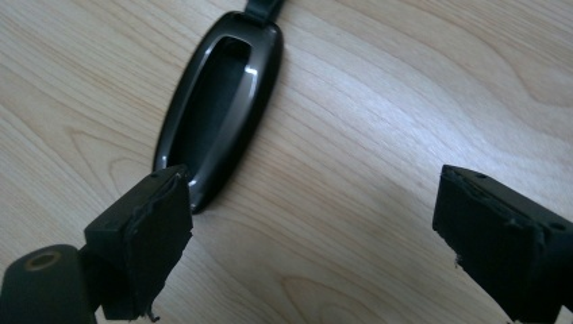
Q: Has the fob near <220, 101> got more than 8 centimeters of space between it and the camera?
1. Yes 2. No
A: 1.
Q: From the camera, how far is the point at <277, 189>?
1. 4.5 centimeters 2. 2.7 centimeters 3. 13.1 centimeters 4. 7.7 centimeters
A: 3.
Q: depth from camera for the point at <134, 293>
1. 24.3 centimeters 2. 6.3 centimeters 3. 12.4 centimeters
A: 2.
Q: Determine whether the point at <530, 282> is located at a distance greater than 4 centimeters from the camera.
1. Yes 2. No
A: 1.
